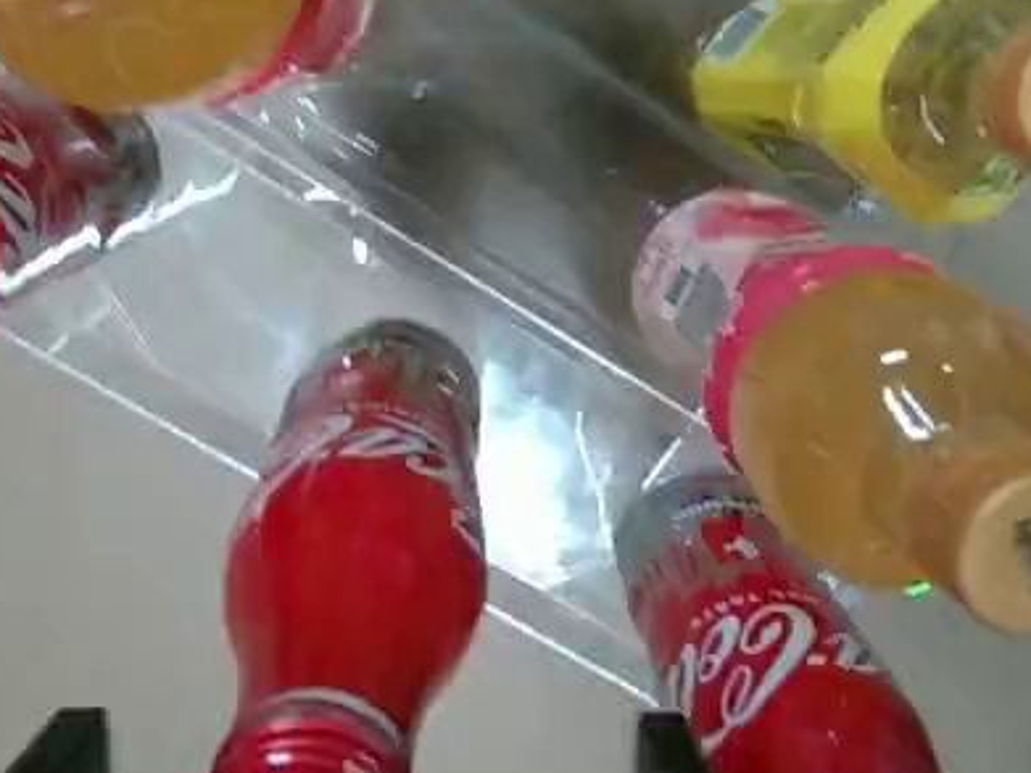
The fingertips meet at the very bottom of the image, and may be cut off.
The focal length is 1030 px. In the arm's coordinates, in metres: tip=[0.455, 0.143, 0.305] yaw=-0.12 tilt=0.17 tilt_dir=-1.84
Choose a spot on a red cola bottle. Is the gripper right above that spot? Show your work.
Red cola bottle: at (359, 550)
Spot straight below the gripper: (377, 737)
Offset right in the picture ≈ -0.005 m
Offset up in the picture ≈ 0.019 m
Picture right, in the arm's axes = (cos(yaw), sin(yaw)) = (cos(-0.12), sin(-0.12)) = (0.993, -0.120)
Picture up, in the arm's axes = (-sin(yaw), cos(yaw)) = (0.120, 0.993)
Move = offset right × picture right + offset up × picture up = -0.005 × (0.993, -0.120) + 0.019 × (0.120, 0.993) = (-0.003, 0.019) m
Goal = tip + move = (0.455, 0.143) + (-0.003, 0.019) = (0.452, 0.162) m
Length of the move = √((-0.003)² + 0.019²) = 0.019 m
Lined up (within 0.02 m)? 0.019 < 0.02, so yes
